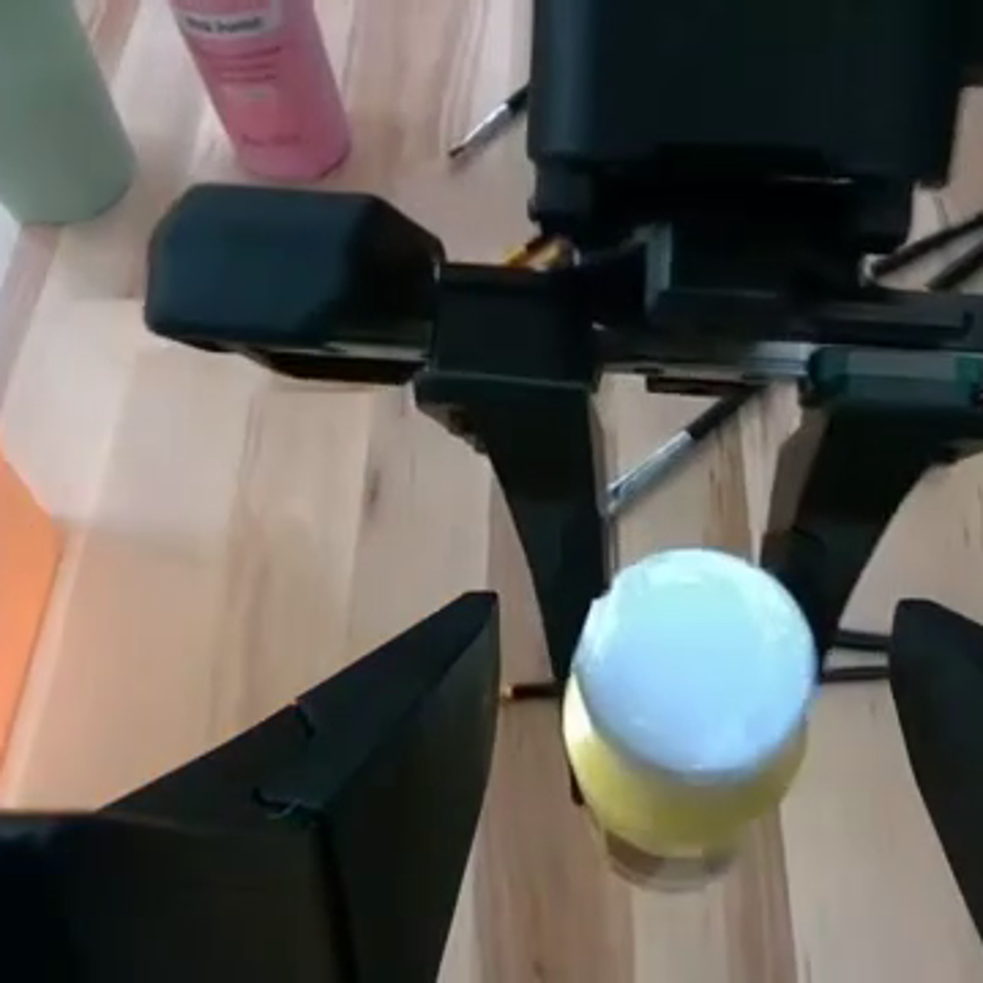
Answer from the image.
Suppose someone insists the tall pink bottle at (277, 121) is not farther from the camera than the yellow bottle at (689, 686). Are they wrong or right?
Answer:
Wrong.
Which would a tape measure from the camera show a bigger reading for, the yellow bottle at (689, 686) or the tall pink bottle at (277, 121)?
Answer:
The tall pink bottle.
Suppose the planner mirrors the frame horizontally. Which side, left or right, holds the tall pink bottle at (277, 121)?
Answer:
Right.
In the camera image, which way should you not move to go from the tall pink bottle at (277, 121) toward the yellow bottle at (689, 686), left or right?
Answer:
Left.
If the image were mistakenly rotated 180 degrees, which side of centre would the yellow bottle at (689, 686) land on, right or left?
Answer:
Left.
